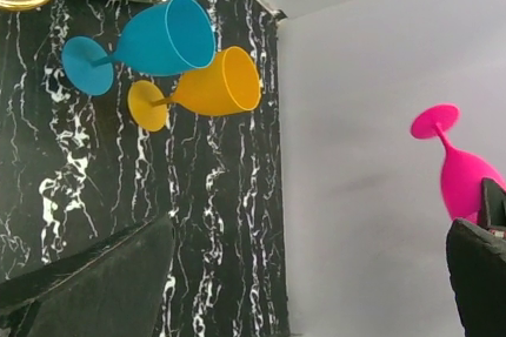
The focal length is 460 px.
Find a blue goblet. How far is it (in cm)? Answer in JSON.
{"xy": [168, 40], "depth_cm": 47.5}
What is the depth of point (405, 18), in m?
1.002
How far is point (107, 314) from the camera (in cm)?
10.4
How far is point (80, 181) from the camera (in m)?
0.541
